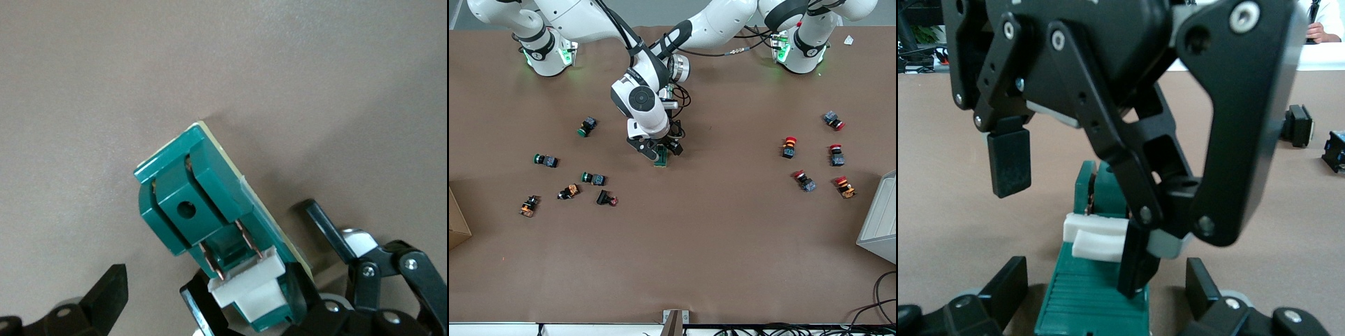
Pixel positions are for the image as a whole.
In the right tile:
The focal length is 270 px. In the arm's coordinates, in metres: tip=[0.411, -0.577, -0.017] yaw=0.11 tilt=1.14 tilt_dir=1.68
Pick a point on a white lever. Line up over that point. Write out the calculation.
White lever: at (1096, 235)
Spot straight below the gripper: (1106, 273)
Offset right in the picture: about -0.001 m
Offset up in the picture: about -0.021 m, after correcting for the viewing angle (in raw pixels, the point is above the landing spot)
Picture right, in the arm's axes = (cos(yaw), sin(yaw)) = (cos(0.11), sin(0.11)) = (0.994, 0.110)
Picture up, in the arm's axes = (-sin(yaw), cos(yaw)) = (-0.110, 0.994)
Move = offset right * picture right + offset up * picture up = -0.001 * (0.994, 0.110) + (-0.021) * (-0.110, 0.994) = (0.001, -0.021) m
Goal = tip + move = (0.411, -0.577) + (0.001, -0.021) = (0.412, -0.598) m
Length of the move = sqrt(0.001^2 + (-0.021)^2) = 0.021 m
Already lined up (within 0.02 m)? 0.021 >= 0.02, so no
